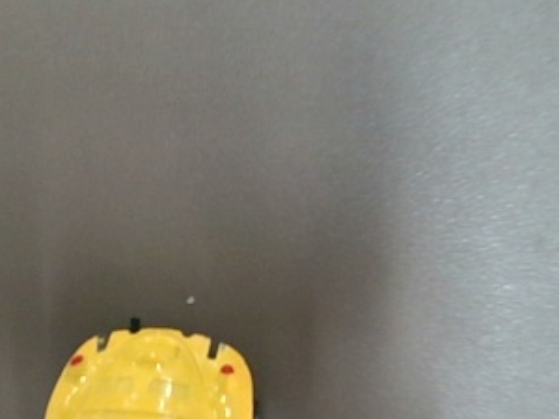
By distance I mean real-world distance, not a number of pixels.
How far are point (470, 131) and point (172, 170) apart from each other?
0.062 metres

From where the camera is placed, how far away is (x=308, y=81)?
157 millimetres

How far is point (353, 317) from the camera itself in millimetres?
155

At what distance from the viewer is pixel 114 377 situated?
0.137 metres

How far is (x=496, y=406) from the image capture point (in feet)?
0.501

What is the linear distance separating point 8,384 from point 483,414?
10.6 cm

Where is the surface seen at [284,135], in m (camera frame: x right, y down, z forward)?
(0.001, -0.015, 0.157)

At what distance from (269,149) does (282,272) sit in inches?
1.04

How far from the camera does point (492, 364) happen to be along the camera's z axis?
0.153 m

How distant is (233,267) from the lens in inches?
6.19

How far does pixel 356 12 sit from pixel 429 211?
0.043 metres

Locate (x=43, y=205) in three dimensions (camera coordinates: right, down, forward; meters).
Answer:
(-0.054, -0.001, 0.161)

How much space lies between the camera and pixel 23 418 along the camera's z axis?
0.526 ft

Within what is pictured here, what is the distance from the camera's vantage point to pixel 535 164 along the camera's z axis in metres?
0.153

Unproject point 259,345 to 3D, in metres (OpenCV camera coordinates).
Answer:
(-0.004, 0.030, 0.157)

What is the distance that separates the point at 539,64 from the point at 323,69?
4.2 cm

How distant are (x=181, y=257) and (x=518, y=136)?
0.073 m

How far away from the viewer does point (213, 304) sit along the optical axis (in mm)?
157
